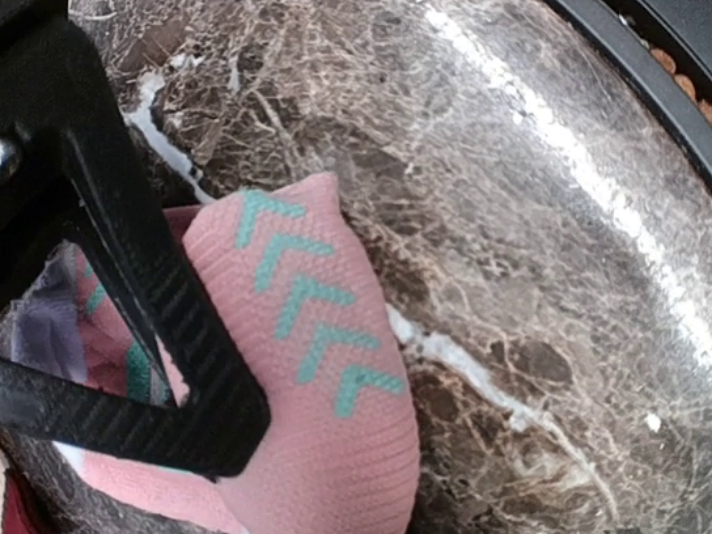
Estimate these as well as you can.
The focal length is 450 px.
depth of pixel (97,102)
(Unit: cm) 5.9 cm
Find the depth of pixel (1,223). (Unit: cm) 5.5 cm
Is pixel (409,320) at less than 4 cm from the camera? No
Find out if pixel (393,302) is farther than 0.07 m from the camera Yes
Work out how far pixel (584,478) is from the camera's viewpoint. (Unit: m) 0.088 m
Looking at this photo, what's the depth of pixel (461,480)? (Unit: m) 0.097 m
